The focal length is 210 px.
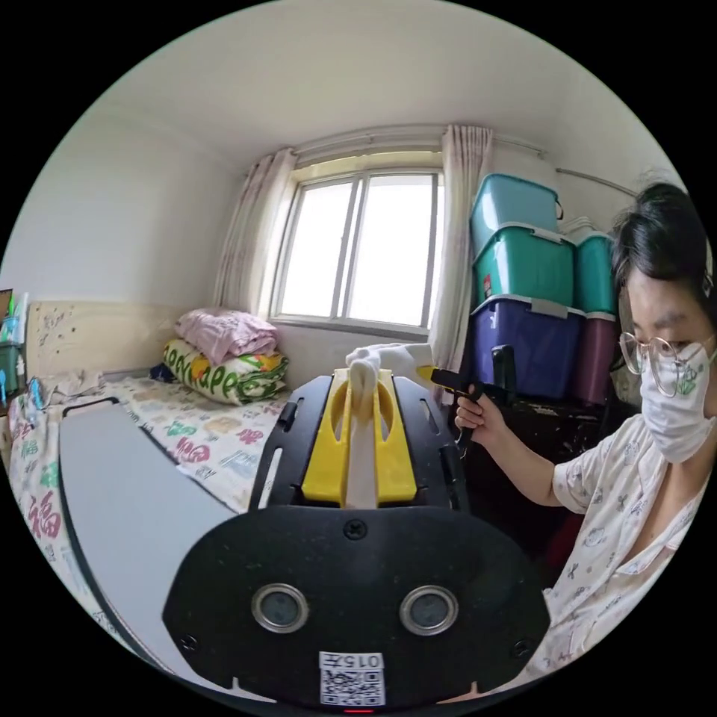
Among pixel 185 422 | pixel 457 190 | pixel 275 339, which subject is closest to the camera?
pixel 185 422

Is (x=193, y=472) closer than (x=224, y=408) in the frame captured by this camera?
Yes

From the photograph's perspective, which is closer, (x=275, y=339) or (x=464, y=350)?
(x=464, y=350)

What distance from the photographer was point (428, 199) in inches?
71.33

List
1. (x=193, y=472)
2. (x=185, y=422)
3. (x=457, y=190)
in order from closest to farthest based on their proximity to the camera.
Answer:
(x=193, y=472) → (x=185, y=422) → (x=457, y=190)

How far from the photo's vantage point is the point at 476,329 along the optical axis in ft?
3.988

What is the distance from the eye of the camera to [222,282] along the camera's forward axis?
7.279 ft

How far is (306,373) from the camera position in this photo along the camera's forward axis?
2090mm

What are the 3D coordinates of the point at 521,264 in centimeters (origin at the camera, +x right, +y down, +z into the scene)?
(76.5, -48.8, 76.2)

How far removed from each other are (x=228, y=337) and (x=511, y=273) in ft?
6.551

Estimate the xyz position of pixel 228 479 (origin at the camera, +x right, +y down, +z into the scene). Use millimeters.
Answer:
(-579, 494, 722)

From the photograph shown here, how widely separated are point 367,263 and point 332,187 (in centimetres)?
129.2

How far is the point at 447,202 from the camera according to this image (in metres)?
1.377

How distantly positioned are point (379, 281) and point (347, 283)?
35.0cm

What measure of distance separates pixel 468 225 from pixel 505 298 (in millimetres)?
964

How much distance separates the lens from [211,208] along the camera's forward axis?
1.860 metres

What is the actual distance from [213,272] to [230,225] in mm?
674

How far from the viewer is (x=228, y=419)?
1.288 metres

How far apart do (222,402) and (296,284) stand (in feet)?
5.427

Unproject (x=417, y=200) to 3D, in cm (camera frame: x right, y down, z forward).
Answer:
(61.5, -182.8, 185.0)

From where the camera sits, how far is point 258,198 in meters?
1.954

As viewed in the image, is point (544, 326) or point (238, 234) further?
point (238, 234)

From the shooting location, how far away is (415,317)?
6.700 feet
